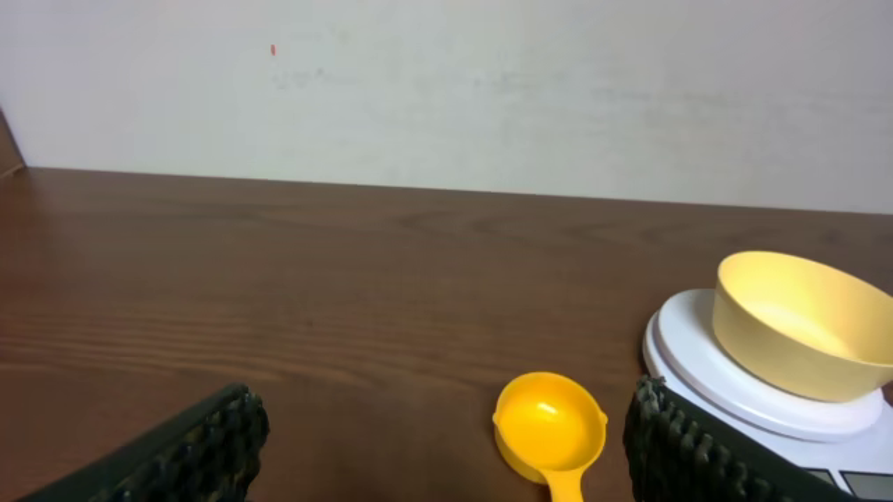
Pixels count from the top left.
### How far forward is the bright yellow scoop, measured from the fingertips along where the gripper points?
a) 16.5 in
b) 28.5 in
c) 5.5 in
d) 9.6 in
c

### sideways move needed to align with the bright yellow scoop?
a) left 2.5 in
b) right 2.5 in
b

### Along the direction of approach, how far does the white scale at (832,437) lie ahead of the tips?
a) 23.7 in
b) 13.8 in
c) 8.1 in
d) 4.7 in
d

### How deep is the pale yellow bowl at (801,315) relative to the fingertips, in the gripper's pointing direction?
a) 12.4 in
b) 8.0 in
c) 5.2 in
d) 19.2 in
b

### For alignment with the white scale, how much vertical motion in the tool frame does the gripper need?
a) down 5.6 in
b) up 5.6 in
a

